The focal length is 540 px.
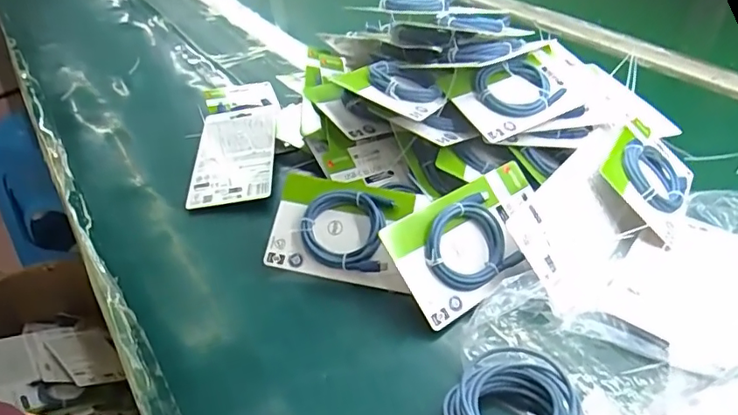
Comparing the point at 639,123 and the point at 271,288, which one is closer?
the point at 271,288

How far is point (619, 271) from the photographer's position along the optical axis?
19.35 inches

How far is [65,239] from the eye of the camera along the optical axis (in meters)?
1.343

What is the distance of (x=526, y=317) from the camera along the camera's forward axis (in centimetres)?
46.5

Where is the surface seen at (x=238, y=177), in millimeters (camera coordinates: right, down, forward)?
(-158, -37, 656)

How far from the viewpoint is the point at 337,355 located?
0.463m

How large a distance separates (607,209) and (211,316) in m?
0.402

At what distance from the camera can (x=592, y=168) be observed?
1.757 feet

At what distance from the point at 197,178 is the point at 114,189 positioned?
0.385ft

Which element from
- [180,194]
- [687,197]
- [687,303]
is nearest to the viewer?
[687,303]

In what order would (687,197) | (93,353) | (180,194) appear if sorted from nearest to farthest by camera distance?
(687,197) → (180,194) → (93,353)

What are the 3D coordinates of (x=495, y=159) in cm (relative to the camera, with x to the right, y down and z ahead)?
(13.7, -5.2, 58.6)

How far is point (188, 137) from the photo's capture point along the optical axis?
0.757 metres

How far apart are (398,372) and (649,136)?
0.412m

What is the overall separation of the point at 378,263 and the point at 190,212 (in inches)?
9.81

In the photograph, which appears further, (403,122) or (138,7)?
(138,7)

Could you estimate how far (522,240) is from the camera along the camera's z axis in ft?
1.545

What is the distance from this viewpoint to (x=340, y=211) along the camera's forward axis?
21.54 inches

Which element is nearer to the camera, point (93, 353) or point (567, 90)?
point (567, 90)

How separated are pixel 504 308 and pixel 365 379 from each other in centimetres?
13.0

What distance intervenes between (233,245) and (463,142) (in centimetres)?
26.6

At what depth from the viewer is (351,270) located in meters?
0.520

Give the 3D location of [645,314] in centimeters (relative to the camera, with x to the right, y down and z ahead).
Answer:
(24.2, 9.4, 47.5)
